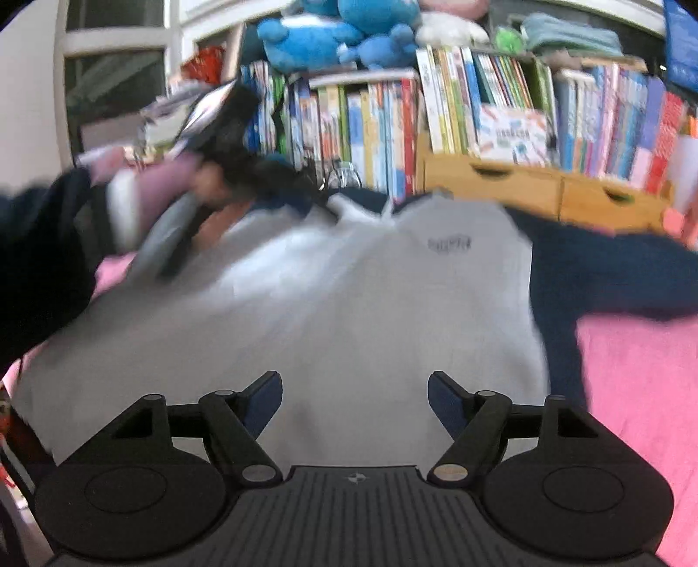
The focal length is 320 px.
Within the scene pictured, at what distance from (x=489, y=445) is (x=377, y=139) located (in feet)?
1.897

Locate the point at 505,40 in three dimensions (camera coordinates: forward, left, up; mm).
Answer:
(422, -277, 480)

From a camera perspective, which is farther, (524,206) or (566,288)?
(524,206)

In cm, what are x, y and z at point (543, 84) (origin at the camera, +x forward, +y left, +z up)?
(40.5, -31.9, 36.5)

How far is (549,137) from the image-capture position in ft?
1.384

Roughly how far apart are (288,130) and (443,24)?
364mm

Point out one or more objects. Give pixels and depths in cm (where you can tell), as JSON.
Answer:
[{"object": "pink cloth", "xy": [632, 392], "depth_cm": 17.0}, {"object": "jacket", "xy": [349, 296]}]

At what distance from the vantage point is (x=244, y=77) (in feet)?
1.640

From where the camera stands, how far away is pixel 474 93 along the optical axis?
0.467 meters

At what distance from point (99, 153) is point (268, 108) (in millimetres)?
467

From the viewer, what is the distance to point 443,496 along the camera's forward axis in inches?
1.93

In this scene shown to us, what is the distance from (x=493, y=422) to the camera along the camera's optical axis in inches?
2.95

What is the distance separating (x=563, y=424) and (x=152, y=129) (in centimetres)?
82.2

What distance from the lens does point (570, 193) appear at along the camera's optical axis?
432 mm

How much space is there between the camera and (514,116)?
1.371 ft

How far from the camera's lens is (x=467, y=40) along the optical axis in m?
0.434

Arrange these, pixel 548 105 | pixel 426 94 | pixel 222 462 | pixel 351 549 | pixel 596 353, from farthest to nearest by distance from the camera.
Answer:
pixel 426 94 > pixel 548 105 > pixel 596 353 > pixel 222 462 > pixel 351 549

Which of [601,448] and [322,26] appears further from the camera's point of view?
[322,26]
